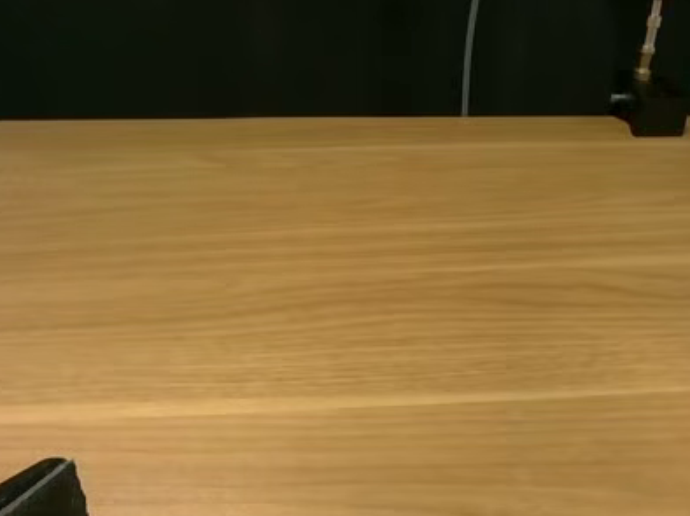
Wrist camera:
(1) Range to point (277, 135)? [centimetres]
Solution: 57.3
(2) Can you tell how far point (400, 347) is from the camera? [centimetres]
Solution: 34.4
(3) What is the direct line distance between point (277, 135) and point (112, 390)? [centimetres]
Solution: 30.2
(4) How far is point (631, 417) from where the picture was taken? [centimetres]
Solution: 29.8
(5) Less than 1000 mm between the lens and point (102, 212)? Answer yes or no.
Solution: Yes.
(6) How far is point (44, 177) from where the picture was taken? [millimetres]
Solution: 510
